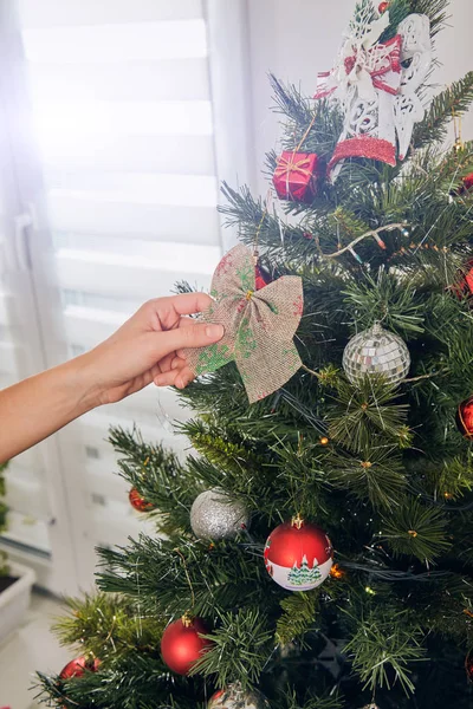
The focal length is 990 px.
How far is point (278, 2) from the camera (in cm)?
132.7
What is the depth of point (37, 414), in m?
1.137
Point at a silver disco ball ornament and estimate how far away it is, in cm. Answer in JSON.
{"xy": [376, 356], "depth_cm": 83.4}
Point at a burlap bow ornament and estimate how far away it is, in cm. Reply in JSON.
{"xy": [252, 325], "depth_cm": 90.3}
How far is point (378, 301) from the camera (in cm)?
85.8
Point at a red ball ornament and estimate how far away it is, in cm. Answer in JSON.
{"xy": [298, 555], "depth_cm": 89.4}
